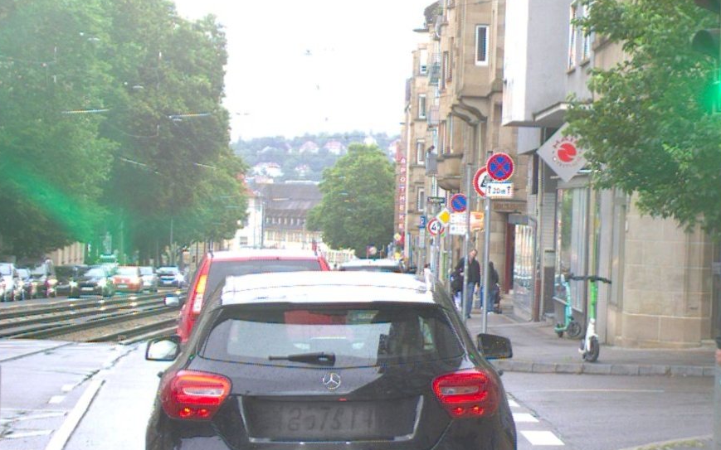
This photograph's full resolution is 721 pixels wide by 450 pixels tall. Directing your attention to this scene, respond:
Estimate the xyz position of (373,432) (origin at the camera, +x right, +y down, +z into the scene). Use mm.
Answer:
(59, 929, 12792)

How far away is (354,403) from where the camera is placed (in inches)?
502

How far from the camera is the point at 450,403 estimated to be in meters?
12.9

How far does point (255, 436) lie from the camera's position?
12872mm

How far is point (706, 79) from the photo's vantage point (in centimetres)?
3515

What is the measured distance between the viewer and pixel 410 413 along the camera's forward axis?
1276cm

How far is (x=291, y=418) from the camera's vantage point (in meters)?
12.6

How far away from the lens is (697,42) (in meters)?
35.0

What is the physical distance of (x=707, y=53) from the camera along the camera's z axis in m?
34.8

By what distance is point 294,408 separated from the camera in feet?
42.3
